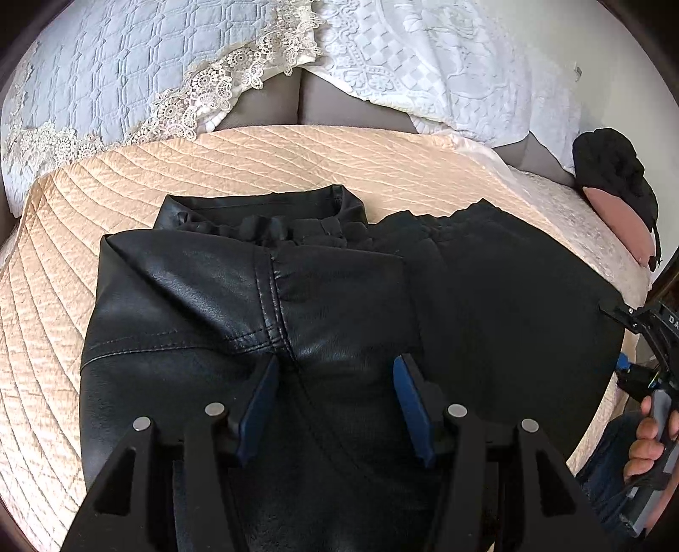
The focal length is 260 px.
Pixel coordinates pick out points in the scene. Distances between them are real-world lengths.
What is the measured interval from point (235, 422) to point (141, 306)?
75 mm

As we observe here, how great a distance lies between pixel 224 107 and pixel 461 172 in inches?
15.72

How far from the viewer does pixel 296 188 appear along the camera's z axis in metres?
0.278

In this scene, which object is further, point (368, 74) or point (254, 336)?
point (368, 74)

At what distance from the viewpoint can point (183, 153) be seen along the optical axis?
0.299 metres

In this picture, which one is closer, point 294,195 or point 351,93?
point 294,195

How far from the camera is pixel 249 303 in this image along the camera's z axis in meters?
0.107

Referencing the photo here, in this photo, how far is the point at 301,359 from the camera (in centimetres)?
10.6

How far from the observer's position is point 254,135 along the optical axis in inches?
13.34

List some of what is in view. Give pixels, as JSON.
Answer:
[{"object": "embroidered white cloth", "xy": [424, 55]}, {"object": "peach quilted cover", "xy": [85, 238]}, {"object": "pink cushion", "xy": [622, 220]}, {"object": "black leather garment", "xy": [263, 305]}]

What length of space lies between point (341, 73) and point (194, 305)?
1.538 feet

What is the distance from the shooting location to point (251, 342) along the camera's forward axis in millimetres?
105

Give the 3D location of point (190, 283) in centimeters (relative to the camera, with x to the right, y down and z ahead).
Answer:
(-6.5, -0.3, 10.4)

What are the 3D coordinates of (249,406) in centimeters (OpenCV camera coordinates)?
(-2.6, 3.5, 7.1)

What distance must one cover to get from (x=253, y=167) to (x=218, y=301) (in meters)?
0.254

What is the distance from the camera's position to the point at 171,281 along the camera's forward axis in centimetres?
10.3

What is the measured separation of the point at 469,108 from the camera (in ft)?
1.375

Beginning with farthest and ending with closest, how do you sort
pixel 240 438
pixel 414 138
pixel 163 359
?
pixel 414 138, pixel 163 359, pixel 240 438
